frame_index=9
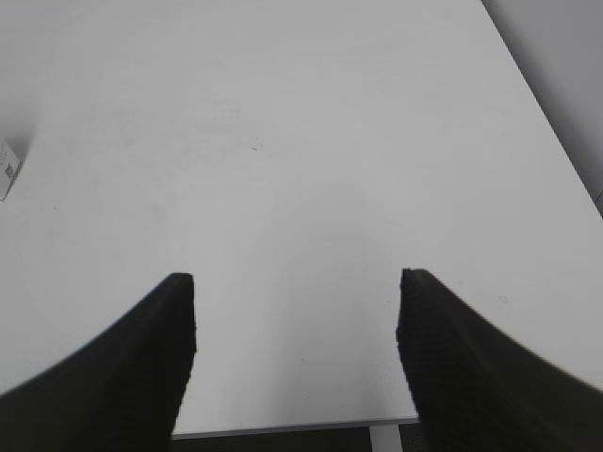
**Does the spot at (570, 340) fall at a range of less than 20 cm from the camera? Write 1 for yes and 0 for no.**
0

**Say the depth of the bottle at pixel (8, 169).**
Around 44.0 cm.

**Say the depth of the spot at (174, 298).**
Around 10.1 cm.

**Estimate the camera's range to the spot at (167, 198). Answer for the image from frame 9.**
Around 44.1 cm.

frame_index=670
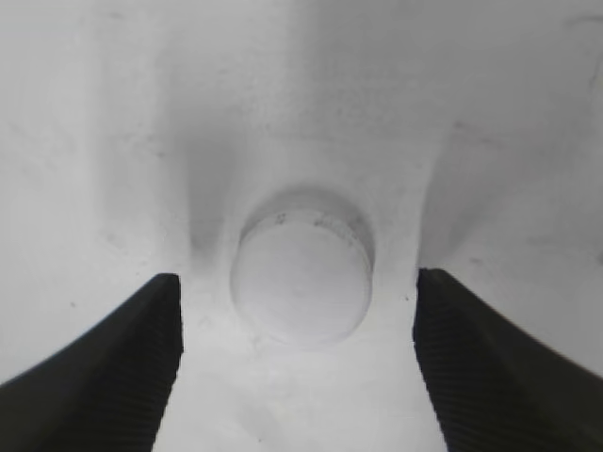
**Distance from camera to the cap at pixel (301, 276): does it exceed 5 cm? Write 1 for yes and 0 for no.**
1

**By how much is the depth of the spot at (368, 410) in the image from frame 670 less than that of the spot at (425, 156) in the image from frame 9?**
33.0 cm.

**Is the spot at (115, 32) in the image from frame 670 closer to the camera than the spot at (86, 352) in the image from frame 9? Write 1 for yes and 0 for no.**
0

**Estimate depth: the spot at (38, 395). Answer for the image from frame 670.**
Around 6.9 cm.

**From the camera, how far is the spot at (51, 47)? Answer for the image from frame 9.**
Around 57.9 cm.

